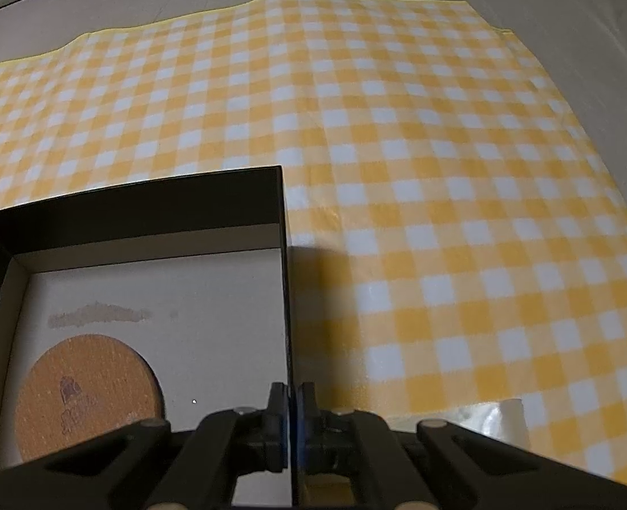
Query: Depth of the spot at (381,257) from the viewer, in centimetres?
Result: 24.1 cm
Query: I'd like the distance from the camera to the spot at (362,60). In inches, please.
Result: 13.9 in
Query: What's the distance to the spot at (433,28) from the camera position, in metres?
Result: 0.400 m
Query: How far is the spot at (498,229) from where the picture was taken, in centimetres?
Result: 25.1 cm
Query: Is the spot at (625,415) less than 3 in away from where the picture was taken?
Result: no
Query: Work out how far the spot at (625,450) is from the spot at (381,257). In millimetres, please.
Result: 186 mm
